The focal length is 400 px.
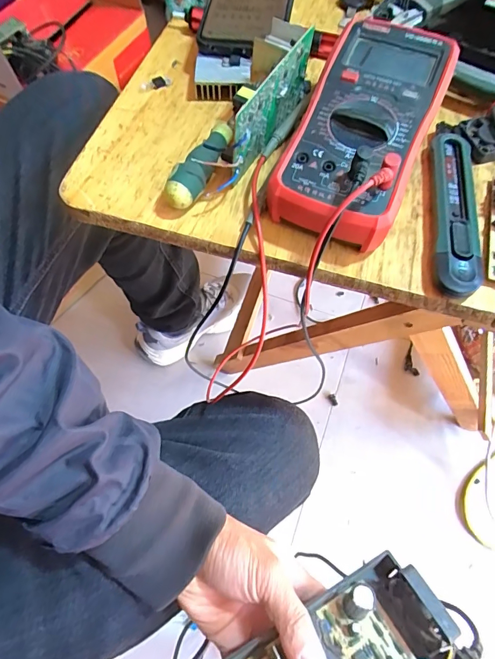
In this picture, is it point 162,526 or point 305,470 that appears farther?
point 305,470

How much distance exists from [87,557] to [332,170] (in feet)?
1.075

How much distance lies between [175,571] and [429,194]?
1.108 feet

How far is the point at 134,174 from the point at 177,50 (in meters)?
0.163

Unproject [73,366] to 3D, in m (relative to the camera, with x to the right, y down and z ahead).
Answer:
(-0.121, 0.026, 0.280)

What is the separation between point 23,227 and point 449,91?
15.53 inches

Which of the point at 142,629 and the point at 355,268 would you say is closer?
the point at 355,268

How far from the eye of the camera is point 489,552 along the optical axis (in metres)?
0.682

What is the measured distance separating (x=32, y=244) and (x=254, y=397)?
26.9 centimetres

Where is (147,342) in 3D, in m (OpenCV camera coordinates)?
(-0.195, 0.026, 0.785)

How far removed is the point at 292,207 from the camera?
270 millimetres

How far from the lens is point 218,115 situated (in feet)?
1.146

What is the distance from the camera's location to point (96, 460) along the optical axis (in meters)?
0.261

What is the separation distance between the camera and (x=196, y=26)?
38.6cm

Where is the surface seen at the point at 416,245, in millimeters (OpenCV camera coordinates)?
(123, -61, 294)

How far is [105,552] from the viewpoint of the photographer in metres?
0.288

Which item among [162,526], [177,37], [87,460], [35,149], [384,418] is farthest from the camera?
[384,418]

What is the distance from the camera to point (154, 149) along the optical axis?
32.8cm

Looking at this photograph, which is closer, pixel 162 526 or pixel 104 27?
pixel 162 526

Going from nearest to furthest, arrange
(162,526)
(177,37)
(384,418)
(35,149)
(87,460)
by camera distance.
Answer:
(87,460)
(162,526)
(35,149)
(177,37)
(384,418)

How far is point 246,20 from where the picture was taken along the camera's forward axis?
1.180 feet

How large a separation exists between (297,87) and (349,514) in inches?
25.64

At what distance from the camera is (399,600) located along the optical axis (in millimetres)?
315
